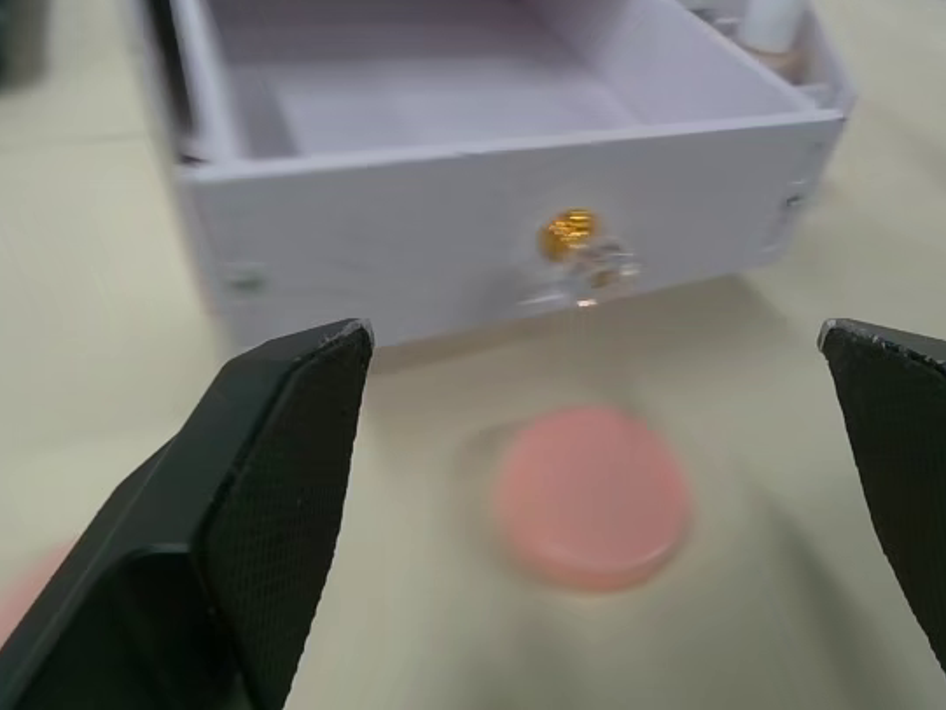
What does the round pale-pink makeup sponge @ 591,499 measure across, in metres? Best guess: 0.060m.
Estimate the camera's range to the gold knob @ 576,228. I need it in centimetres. About 16.5cm.
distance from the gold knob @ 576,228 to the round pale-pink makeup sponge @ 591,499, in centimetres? Best guess: 9.0cm.
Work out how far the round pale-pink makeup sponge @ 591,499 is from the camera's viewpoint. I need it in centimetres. Its depth is about 20.9cm.
